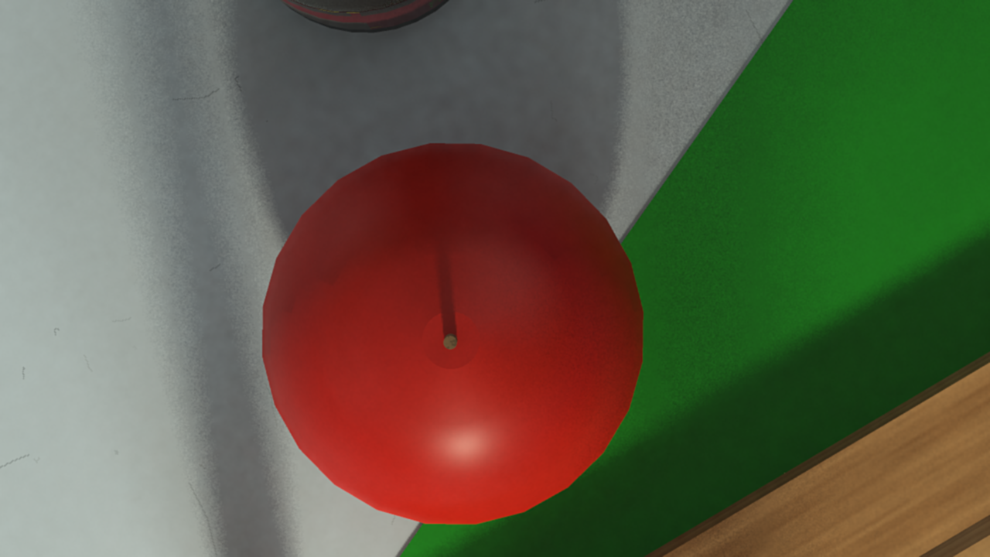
Operator: what depth is the surface at (374, 209) at
Robot: 0.654 metres
Operator: Straight-line distance, the surface at (588, 552) to the surface at (605, 248)?
Robot: 0.082 metres
Operator: Give the depth of the surface at (897, 543) relative to the camera.
Robot: 0.698 metres
Operator: Less than 2 metres from the camera: is that where the surface at (592, 213) is? (yes/no)
Robot: Yes
